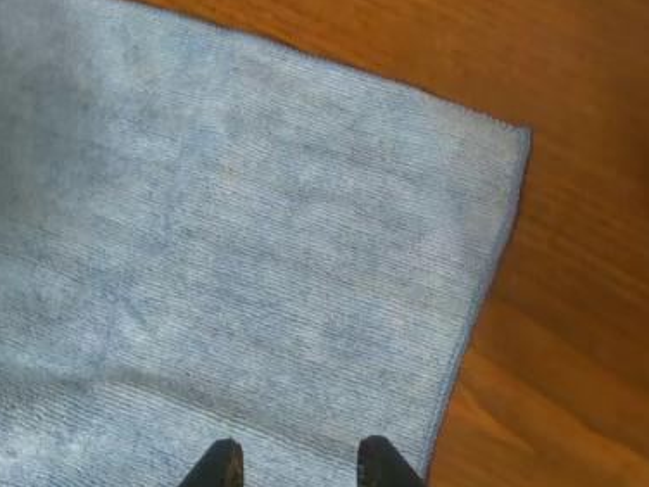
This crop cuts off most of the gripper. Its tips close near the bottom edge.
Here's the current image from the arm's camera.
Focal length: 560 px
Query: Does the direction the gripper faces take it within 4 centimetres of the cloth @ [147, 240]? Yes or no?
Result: No.
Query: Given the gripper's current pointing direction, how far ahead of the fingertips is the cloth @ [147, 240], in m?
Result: 0.159
